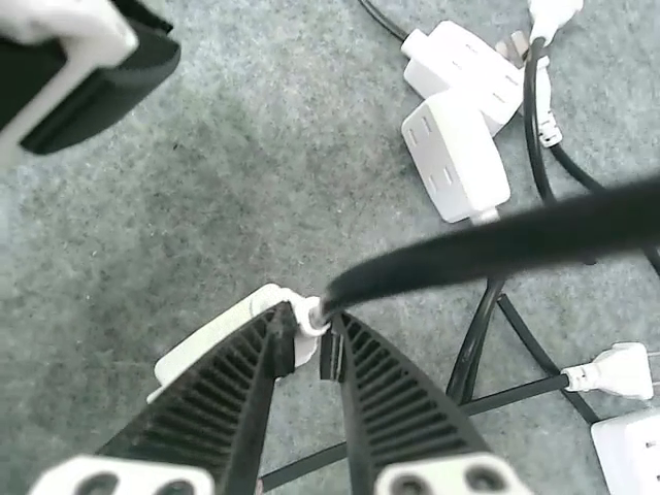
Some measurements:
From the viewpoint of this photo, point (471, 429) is 86 millimetres away.
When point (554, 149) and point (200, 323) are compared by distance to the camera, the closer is point (200, 323).
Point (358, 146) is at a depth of 201 millimetres.
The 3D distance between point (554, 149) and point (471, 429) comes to 177 millimetres.
